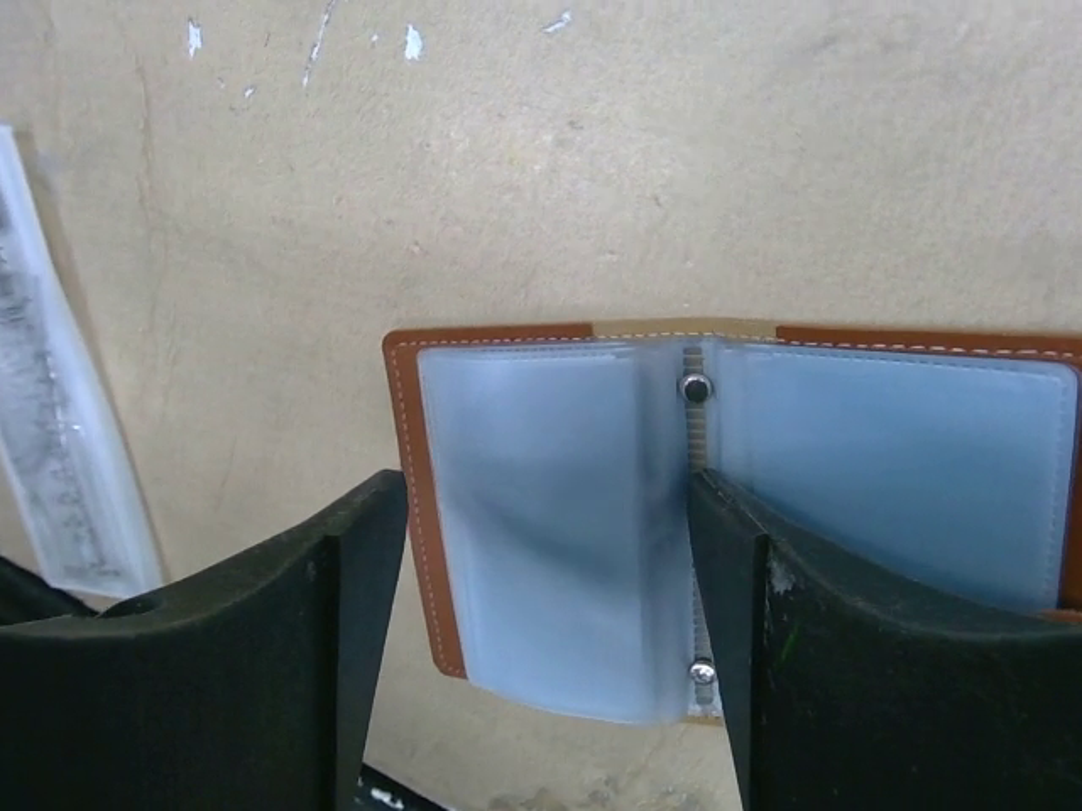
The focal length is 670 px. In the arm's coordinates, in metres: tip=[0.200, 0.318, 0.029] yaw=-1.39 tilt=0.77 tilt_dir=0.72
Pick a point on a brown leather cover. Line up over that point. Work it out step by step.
Brown leather cover: pixel (403, 345)
Where the gripper would land: (552, 481)
Offset right in the image ≈ -0.049 m
Offset up in the image ≈ 0.026 m
Image right, in the arm's axes = (cos(yaw), sin(yaw)) = (cos(-1.39), sin(-1.39)) = (0.180, -0.984)
Image up, in the arm's axes = (-sin(yaw), cos(yaw)) = (0.984, 0.180)
Move = offset right * image right + offset up * image up = -0.049 * (0.180, -0.984) + 0.026 * (0.984, 0.180) = (0.017, 0.053) m
Target = tip + move = (0.200, 0.318) + (0.017, 0.053) = (0.217, 0.371) m
Distance to move = sqrt(0.017^2 + 0.053^2) = 0.056 m
Lined up to begin with (within 0.02 m)? 0.056 >= 0.02, so no
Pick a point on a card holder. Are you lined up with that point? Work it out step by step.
Card holder: pixel (918, 448)
Where the gripper would land: (552, 481)
Offset right in the image ≈ 0.073 m
Offset up in the image ≈ 0.014 m
Image right, in the arm's axes = (cos(yaw), sin(yaw)) = (cos(-1.39), sin(-1.39)) = (0.180, -0.984)
Image up, in the arm's axes = (-sin(yaw), cos(yaw)) = (0.984, 0.180)
Move = offset right * image right + offset up * image up = 0.073 * (0.180, -0.984) + 0.014 * (0.984, 0.180) = (0.027, -0.069) m
Target = tip + move = (0.200, 0.318) + (0.027, -0.069) = (0.227, 0.249) m
Distance to move = sqrt(0.027^2 + (-0.069)^2) = 0.074 m
Lined up (within 0.02 m)? 0.074 >= 0.02, so no
